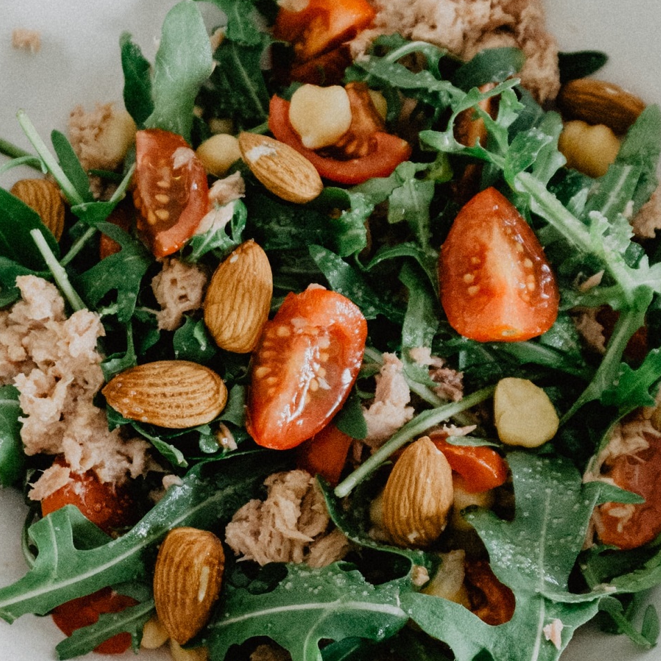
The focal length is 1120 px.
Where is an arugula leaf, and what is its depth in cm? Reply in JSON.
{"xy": [126, 550], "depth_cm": 20.6}
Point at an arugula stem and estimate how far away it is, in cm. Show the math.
Pixel: (409, 436)
Edge pixels: (335, 488), (494, 385)
Span in pixels = √((494 − 335)² + (488 − 385)²) = 189 px
True span ≈ 3.5 cm
Depth = focal length × true span ÷ span in pixels = 1120 × 3.5 ÷ 189 = 20.7 cm
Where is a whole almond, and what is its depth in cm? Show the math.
Pixel: (169, 394)
Edge pixels: (103, 392), (227, 396)
Span in pixels = √((227 − 103)² + (396 − 392)²) = 124 px
True span ≈ 2.3 cm
Depth = focal length × true span ÷ span in pixels = 1120 × 2.3 ÷ 124 = 20.8 cm
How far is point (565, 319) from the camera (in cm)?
21.6
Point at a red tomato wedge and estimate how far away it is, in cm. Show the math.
Pixel: (305, 366)
Edge pixels: (267, 446), (338, 294)
Span in pixels = √((338 − 267)² + (446 − 294)²) = 168 px
True span ≈ 3.1 cm
Depth = focal length × true span ÷ span in pixels = 1120 × 3.1 ÷ 168 = 20.7 cm
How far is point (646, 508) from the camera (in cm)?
20.7
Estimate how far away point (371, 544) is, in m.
0.203
